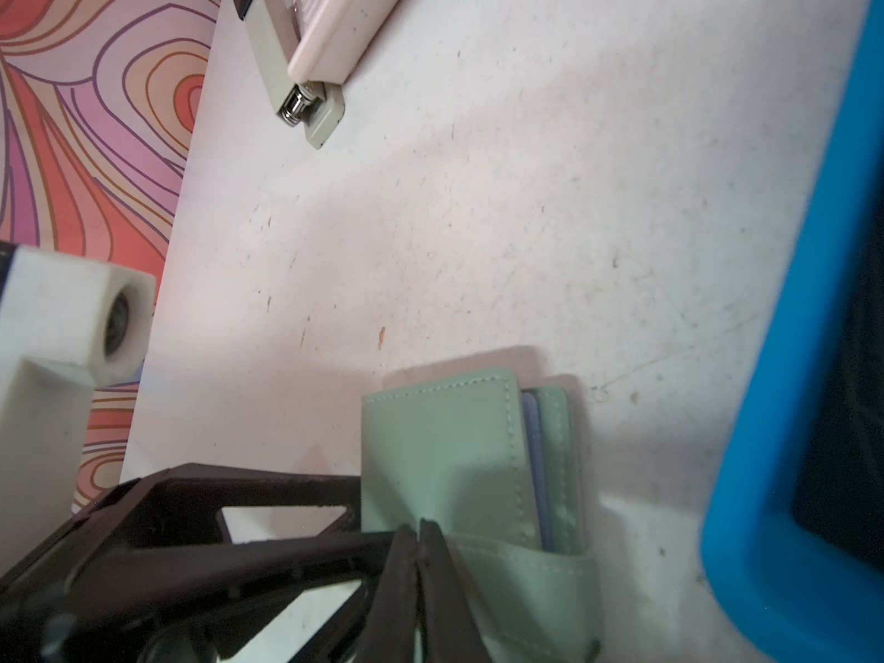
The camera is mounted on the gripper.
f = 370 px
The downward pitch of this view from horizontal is 49 deg.
